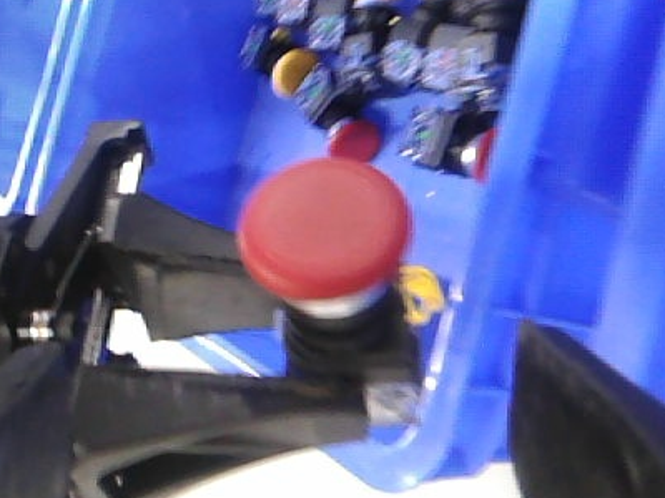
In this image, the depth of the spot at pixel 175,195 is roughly 0.640 m.
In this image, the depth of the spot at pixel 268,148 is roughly 0.639 m.
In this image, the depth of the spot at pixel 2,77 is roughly 0.974 m.
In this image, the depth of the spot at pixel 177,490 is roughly 0.212 m.
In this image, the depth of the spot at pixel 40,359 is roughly 0.106 m.
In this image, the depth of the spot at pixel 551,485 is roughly 0.108 m.
